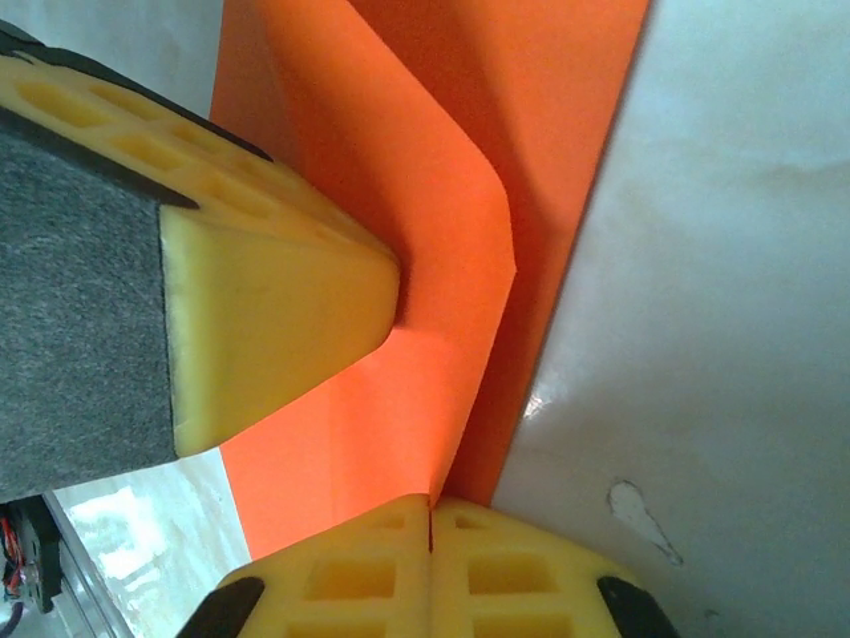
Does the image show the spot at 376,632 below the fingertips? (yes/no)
Yes
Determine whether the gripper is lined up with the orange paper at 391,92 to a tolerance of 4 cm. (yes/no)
No
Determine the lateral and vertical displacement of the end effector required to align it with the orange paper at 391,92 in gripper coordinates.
Left: 0.6 cm, then up: 7.0 cm
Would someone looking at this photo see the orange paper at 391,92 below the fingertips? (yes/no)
No
